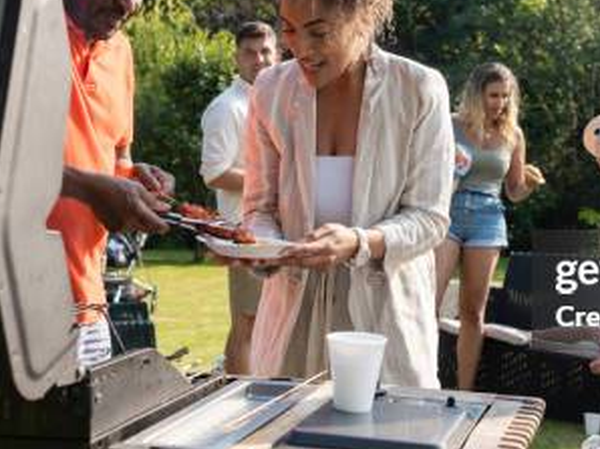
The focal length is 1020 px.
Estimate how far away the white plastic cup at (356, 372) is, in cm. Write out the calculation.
Edge pixels: (356, 331), (356, 414)
True size ≈ 12.1 cm
Size in pixels = 414 − 331 = 83 px
Distance = focal length × true size / size in pixels = 1020 × 12.1 / 83 = 148.7 cm
